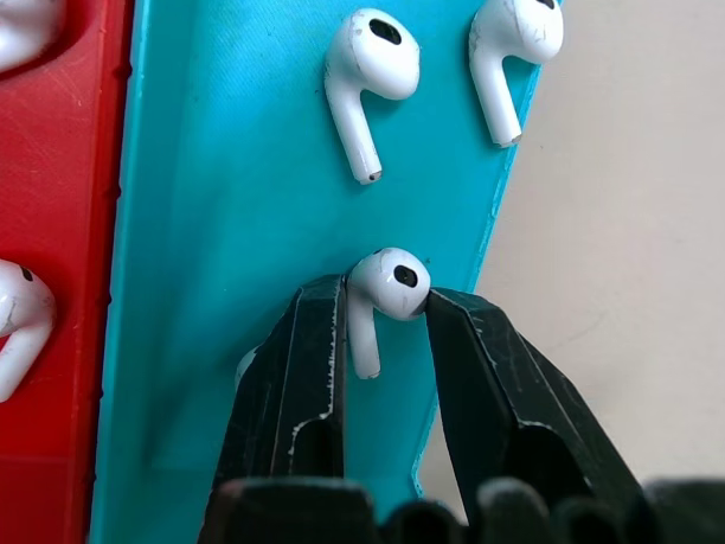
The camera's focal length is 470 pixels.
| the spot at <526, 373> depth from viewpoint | 6.8 centimeters |
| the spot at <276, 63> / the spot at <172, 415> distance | 7.5 centimeters |
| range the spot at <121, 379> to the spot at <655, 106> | 12.8 centimeters |
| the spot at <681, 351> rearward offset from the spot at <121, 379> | 5.4 centimeters |
